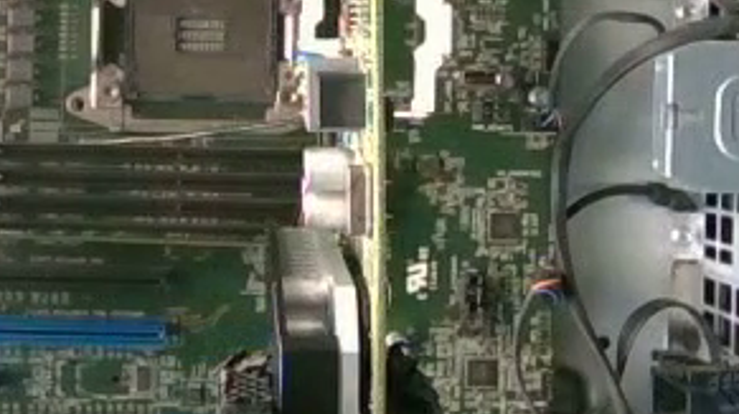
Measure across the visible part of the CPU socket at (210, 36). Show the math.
True size ≈ 7.9 cm
Opposite edges: (92, 32), (295, 39)
Size in pixels = √((295 - 92)² + (39 - 32)²) = 203 px
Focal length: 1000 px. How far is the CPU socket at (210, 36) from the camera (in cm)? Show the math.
Distance from the camera = focal length · true size / size in pixels = 1000 · 7.9 / 203 = 38.9 cm
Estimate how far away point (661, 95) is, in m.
0.32
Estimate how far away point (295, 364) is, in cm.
13.2
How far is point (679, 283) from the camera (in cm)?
41.4
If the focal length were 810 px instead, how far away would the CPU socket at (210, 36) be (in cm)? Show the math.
Distance from the camera = focal length · true size / size in pixels = 810 · 7.9 / 203 = 31.5 cm
